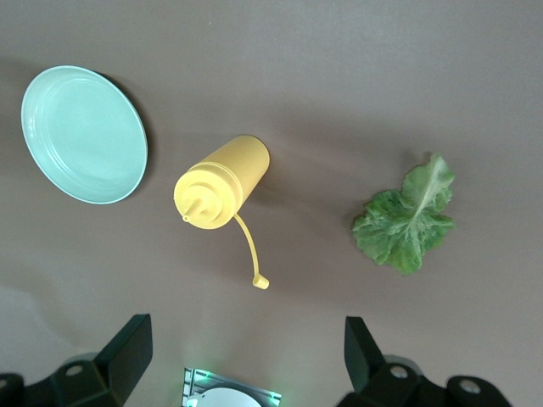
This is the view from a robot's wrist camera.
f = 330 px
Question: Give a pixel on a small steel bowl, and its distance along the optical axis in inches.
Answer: There isn't a small steel bowl in this view.

